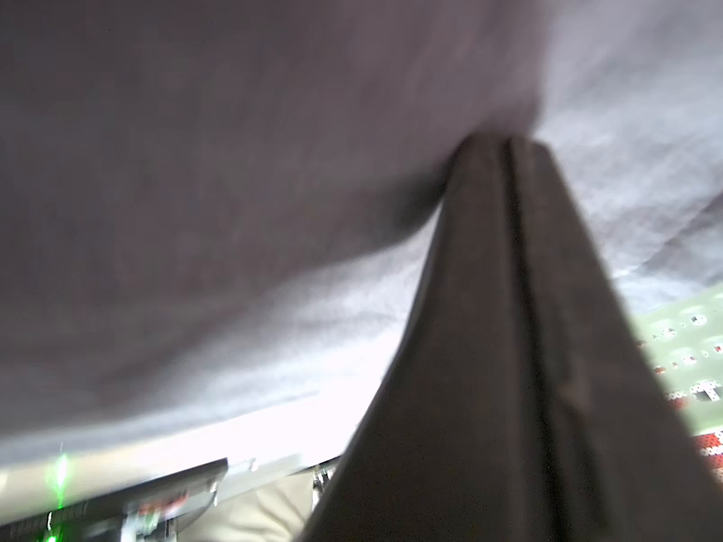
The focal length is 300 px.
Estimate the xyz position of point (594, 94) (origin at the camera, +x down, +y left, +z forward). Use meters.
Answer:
(-0.041, -0.058, 0.069)

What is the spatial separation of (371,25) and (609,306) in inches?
2.46

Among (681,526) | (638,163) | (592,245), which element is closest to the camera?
(681,526)

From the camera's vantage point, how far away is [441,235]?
0.200 feet

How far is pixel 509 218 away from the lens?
0.204ft

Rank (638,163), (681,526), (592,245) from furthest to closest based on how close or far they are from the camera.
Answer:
(638,163)
(592,245)
(681,526)

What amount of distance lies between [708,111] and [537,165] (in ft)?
0.178

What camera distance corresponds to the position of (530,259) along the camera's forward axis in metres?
0.057

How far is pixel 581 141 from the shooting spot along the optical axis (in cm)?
7.8

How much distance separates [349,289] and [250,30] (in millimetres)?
82

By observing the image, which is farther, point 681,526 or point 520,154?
point 520,154

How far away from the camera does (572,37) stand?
5.8cm

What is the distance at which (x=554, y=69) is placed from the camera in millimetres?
64

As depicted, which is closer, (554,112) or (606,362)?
(606,362)

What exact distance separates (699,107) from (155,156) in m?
0.127

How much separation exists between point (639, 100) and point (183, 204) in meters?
0.107

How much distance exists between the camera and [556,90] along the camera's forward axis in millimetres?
68

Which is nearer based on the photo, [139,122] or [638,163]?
[139,122]

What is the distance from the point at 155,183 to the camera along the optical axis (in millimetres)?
56

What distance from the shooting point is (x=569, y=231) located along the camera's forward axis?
58mm

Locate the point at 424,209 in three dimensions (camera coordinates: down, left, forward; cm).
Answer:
(-1.8, -2.0, 9.3)

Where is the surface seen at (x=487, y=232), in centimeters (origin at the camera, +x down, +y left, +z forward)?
(-0.7, -2.6, 5.9)
